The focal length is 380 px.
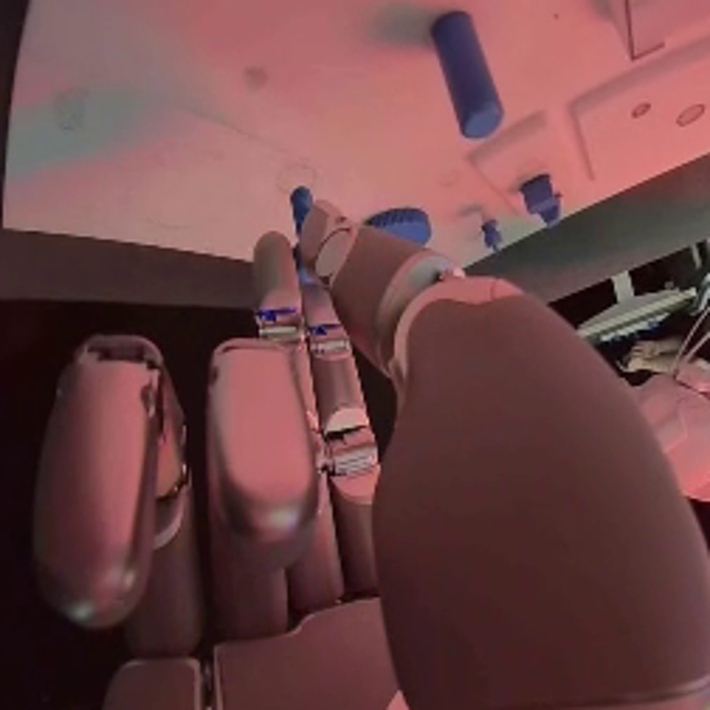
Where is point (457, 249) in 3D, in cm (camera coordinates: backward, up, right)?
(-35.0, 8.2, 9.8)

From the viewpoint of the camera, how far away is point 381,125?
181mm

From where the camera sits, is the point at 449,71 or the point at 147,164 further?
the point at 147,164

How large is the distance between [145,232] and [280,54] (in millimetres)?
126

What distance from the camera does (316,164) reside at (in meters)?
0.200

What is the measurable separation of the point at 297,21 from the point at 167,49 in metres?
0.048

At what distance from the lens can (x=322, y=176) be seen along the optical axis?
0.210m

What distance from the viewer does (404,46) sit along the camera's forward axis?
0.452ft

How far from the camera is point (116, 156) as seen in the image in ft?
0.493

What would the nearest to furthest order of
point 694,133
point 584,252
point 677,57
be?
point 677,57
point 694,133
point 584,252

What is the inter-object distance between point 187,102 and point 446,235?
231mm

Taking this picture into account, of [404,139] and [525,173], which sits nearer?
[404,139]

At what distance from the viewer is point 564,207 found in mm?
296

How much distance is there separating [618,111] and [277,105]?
19.4 centimetres

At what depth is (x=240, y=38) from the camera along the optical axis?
0.121 metres

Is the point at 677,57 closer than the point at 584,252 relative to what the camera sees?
Yes

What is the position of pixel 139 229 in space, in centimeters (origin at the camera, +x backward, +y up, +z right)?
(-20.3, 5.9, -12.8)

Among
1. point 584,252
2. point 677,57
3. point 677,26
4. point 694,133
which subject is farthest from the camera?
point 584,252

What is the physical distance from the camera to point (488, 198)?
0.271m

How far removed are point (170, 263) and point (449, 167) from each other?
193 mm

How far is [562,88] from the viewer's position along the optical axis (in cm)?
16.6

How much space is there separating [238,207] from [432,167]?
0.120 m

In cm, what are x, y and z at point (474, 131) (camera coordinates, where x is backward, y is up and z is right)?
(-11.5, 6.1, 3.9)
